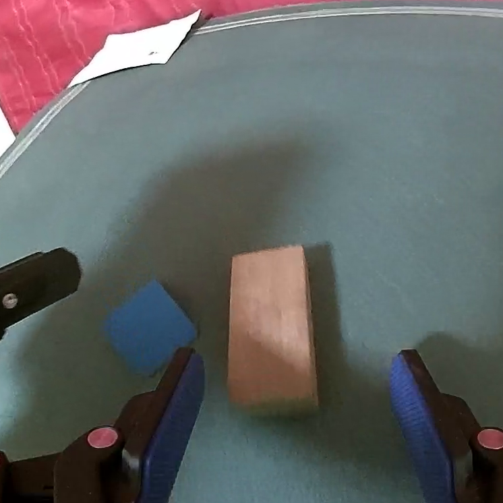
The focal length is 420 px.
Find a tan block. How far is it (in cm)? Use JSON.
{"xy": [272, 356], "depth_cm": 12.8}
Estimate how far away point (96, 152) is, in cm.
27.7
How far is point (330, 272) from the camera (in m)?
0.162
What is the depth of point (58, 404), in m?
0.148
